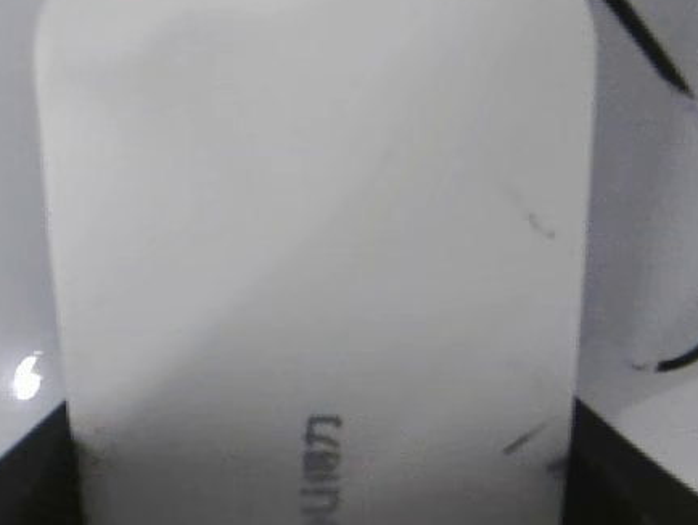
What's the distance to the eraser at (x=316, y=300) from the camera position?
0.092 m
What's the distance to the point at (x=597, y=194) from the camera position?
0.126 m
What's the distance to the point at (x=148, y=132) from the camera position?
0.088 m
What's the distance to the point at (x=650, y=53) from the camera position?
0.118 m
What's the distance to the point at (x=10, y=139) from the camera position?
0.130 m
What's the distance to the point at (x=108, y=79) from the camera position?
0.086 m
